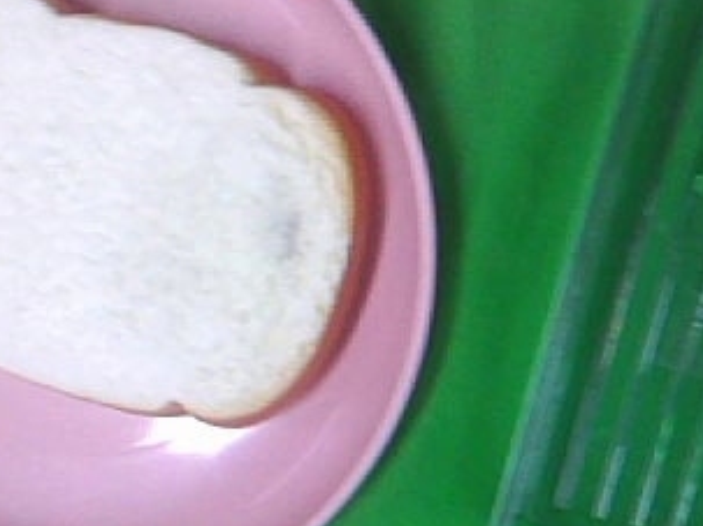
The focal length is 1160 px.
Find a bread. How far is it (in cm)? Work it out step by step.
Pixel: (112, 221)
Opposite edges: (60, 389), (163, 30)
Apparent span = √((163 - 60)² + (389 - 30)²) = 373 px
Real span ≈ 10.3 cm
Distance = focal length × real span / apparent span = 1160 × 10.3 / 373 = 32.0 cm
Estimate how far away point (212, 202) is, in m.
0.313
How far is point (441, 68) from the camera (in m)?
0.336
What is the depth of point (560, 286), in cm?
33.8
